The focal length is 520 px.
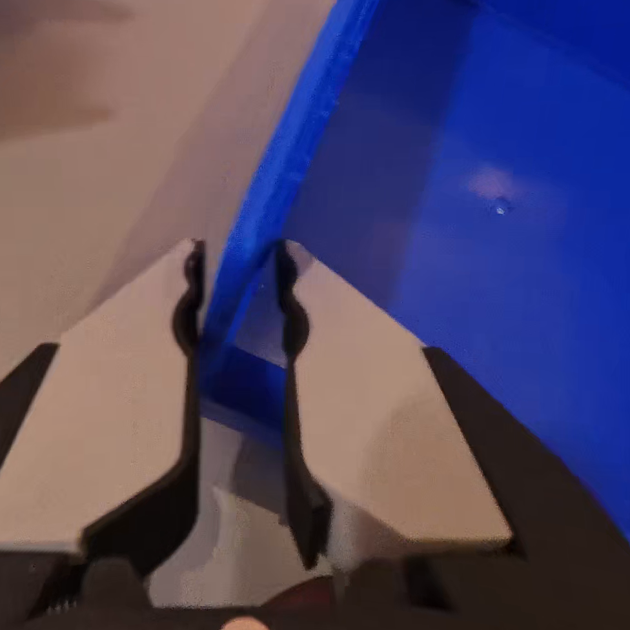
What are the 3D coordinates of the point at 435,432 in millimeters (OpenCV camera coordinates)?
(17, 18, 82)

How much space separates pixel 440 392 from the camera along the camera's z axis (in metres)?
0.09

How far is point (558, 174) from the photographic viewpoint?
0.27m

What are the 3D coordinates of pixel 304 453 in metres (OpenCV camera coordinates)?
(-0.002, 0.019, 0.074)

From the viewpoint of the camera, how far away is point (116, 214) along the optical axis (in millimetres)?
191

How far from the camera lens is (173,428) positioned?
76 mm

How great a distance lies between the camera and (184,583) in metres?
0.16

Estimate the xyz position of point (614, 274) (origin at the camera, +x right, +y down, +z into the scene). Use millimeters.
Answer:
(135, -19, 262)

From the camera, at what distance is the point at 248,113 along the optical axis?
22.8cm

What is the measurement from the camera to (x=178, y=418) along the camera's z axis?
0.256 feet

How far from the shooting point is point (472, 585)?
6.3 cm

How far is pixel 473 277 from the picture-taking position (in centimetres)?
23.5
